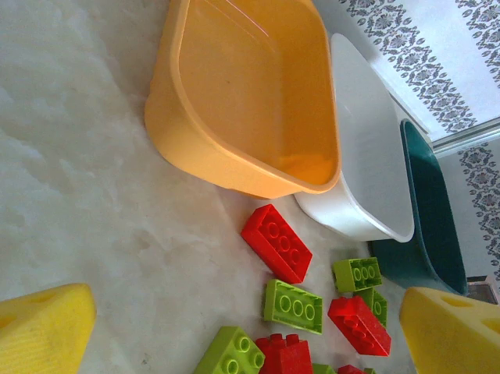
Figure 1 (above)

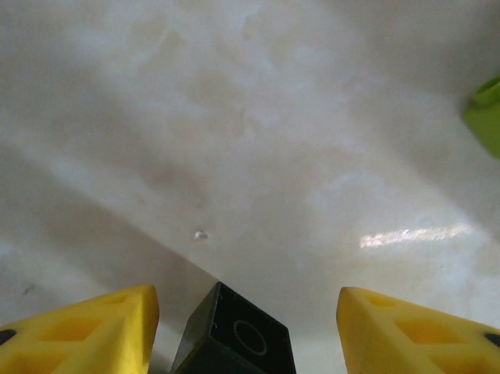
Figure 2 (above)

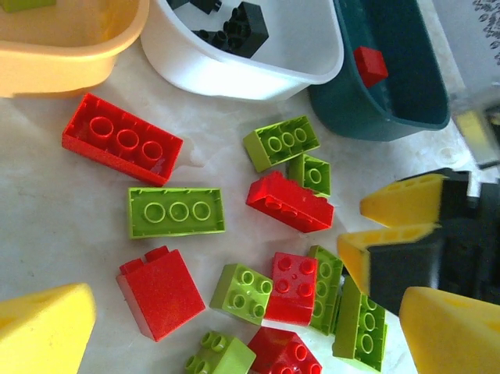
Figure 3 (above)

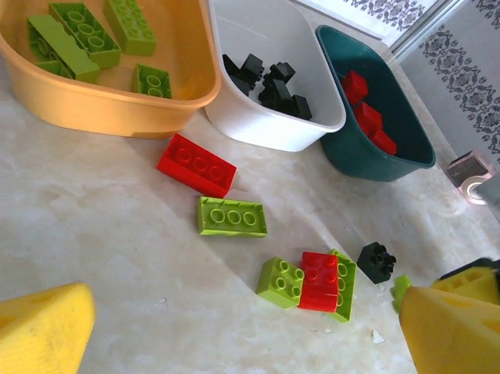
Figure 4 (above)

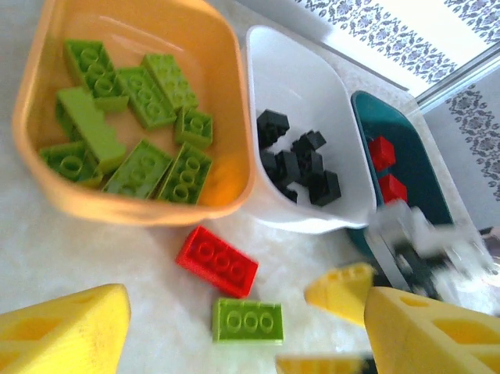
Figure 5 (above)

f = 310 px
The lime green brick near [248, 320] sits 253 mm from the camera.
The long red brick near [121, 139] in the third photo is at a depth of 189 mm.
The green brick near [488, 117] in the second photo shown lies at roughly 87 mm from the camera.
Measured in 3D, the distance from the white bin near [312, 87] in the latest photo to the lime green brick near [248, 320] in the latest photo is 324 mm.
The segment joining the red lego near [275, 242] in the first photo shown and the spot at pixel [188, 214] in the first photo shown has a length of 76 mm.
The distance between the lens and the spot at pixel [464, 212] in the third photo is 214 mm.
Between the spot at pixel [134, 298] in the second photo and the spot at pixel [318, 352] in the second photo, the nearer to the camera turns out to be the spot at pixel [134, 298] in the second photo.
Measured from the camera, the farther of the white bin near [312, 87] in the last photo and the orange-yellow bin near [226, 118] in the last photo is the white bin.
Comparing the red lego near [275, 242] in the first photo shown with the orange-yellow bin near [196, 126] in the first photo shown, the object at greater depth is the red lego.
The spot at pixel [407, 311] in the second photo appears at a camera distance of 74 mm.
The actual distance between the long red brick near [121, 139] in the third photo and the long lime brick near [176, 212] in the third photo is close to 57 mm.
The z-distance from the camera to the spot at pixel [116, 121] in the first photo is 207 mm.
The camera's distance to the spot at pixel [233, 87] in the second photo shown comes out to 98 mm.
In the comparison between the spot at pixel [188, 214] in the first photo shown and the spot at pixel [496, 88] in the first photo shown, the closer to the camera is the spot at pixel [188, 214] in the first photo shown.
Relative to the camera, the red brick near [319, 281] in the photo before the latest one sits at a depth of 270 mm.
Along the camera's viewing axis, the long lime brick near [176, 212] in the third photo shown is 203 mm out.
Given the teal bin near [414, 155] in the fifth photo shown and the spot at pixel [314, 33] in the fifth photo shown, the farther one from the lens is the spot at pixel [314, 33] in the fifth photo shown.
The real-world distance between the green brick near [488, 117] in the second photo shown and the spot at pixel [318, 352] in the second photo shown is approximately 95 mm.
